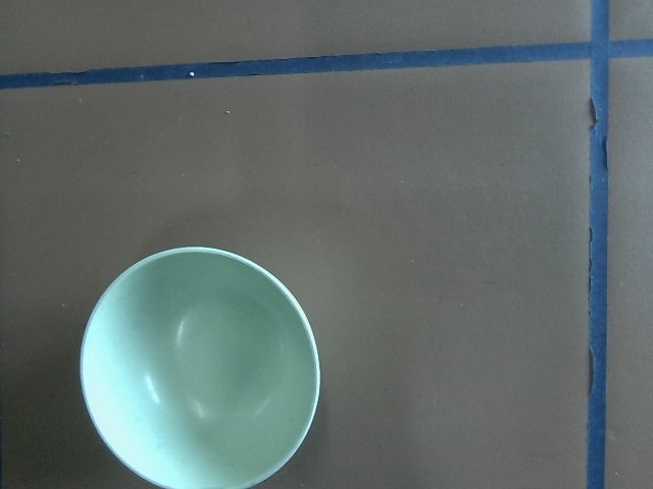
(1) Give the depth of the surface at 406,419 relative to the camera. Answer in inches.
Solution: 11.8 in
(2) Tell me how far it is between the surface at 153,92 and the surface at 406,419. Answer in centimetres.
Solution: 27.1 cm
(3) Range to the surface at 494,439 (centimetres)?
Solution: 29.3 cm
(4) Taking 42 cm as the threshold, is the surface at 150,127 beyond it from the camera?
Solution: no
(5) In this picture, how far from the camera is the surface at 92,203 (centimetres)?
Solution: 32.2 cm
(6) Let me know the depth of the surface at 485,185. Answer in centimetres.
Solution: 29.0 cm
